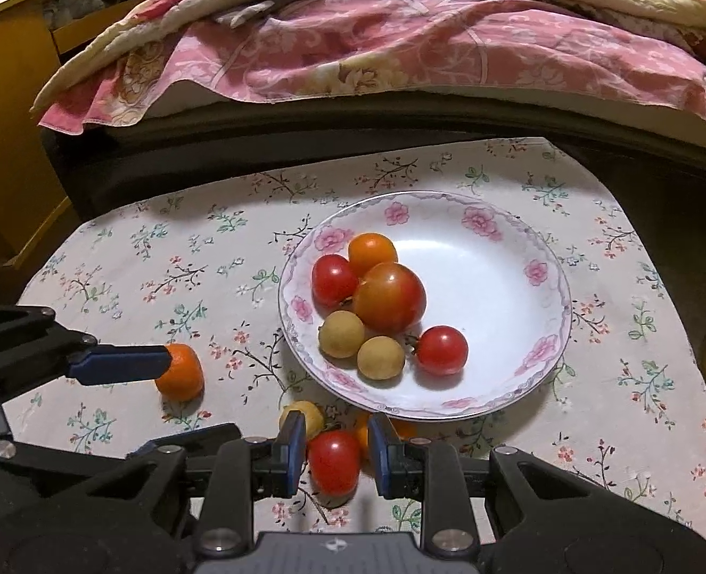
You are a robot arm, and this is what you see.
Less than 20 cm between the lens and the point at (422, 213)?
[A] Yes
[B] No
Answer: B
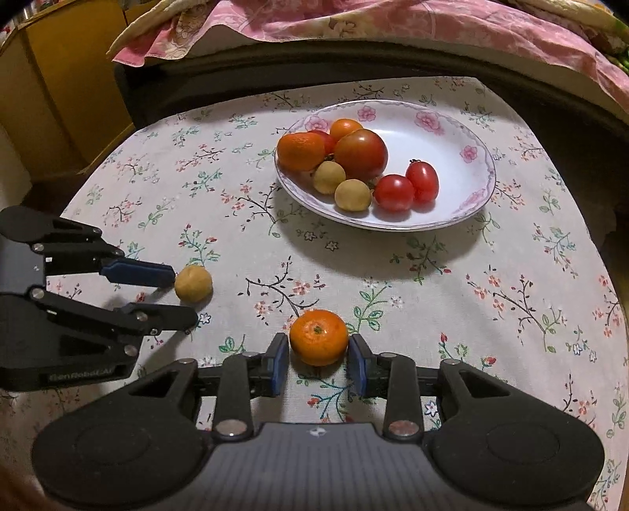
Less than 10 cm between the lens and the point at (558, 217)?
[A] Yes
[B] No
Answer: B
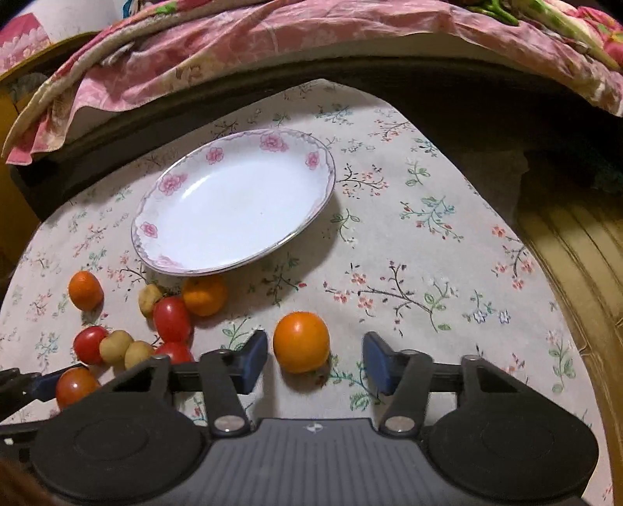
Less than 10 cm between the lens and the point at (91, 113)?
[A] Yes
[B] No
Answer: B
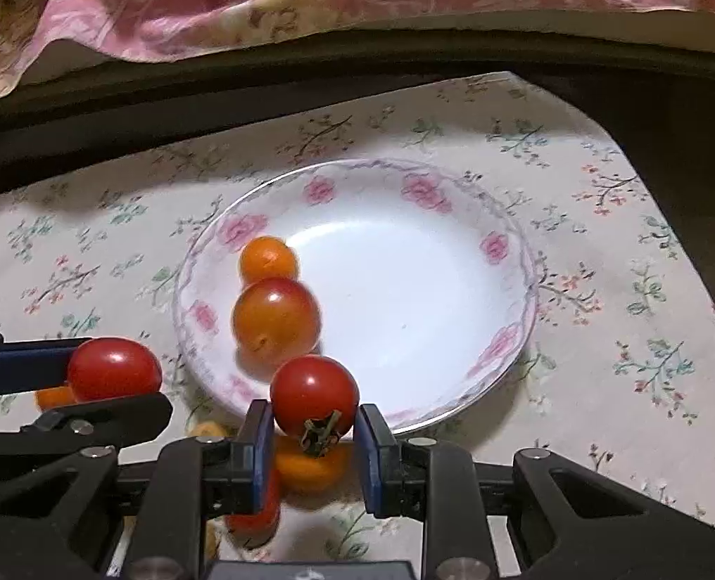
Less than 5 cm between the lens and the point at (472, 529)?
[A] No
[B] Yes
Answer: A
